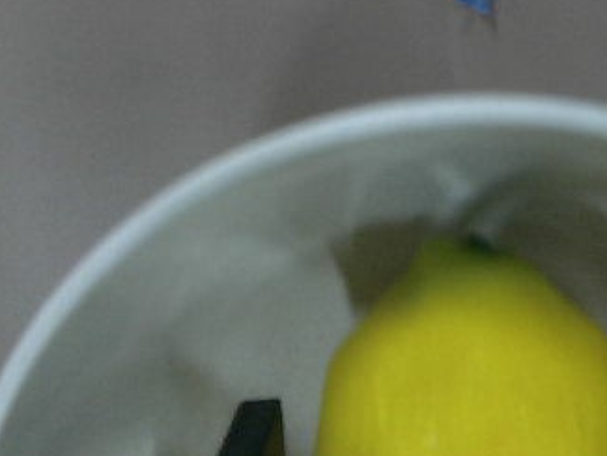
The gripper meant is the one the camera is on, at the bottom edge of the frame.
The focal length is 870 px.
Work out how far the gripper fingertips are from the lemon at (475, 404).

1.2in

